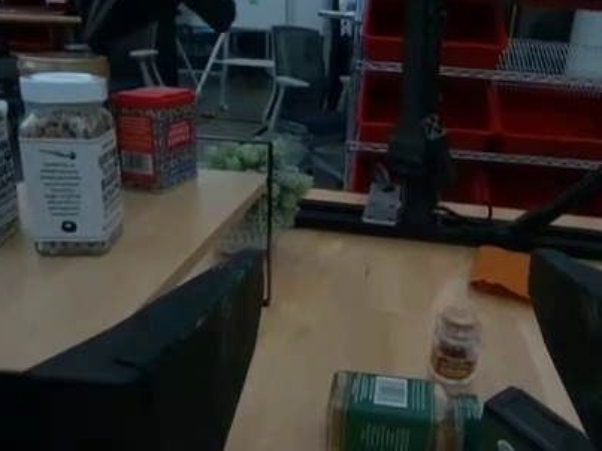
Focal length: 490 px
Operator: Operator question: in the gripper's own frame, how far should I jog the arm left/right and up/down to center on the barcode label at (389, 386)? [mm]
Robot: Right 14 mm and down 202 mm
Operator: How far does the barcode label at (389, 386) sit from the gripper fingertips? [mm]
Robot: Approximately 274 mm
